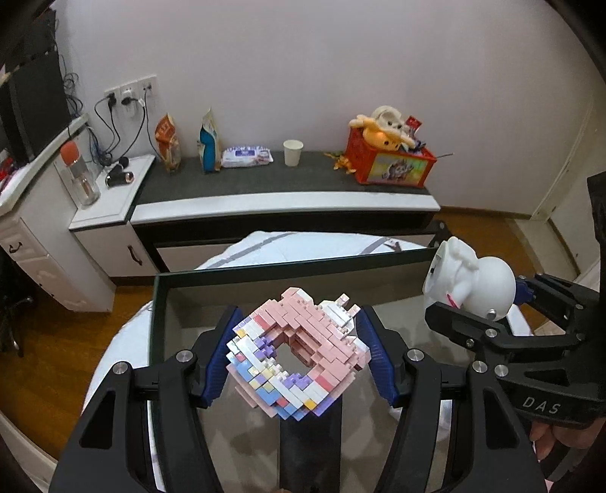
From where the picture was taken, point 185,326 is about 172 mm away.
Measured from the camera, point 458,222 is 1451 mm away.
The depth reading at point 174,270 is 885 mm.
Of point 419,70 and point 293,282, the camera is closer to point 293,282.
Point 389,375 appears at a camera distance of 71 mm.
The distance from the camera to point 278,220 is 758 mm.
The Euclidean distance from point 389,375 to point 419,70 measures 1117 mm.
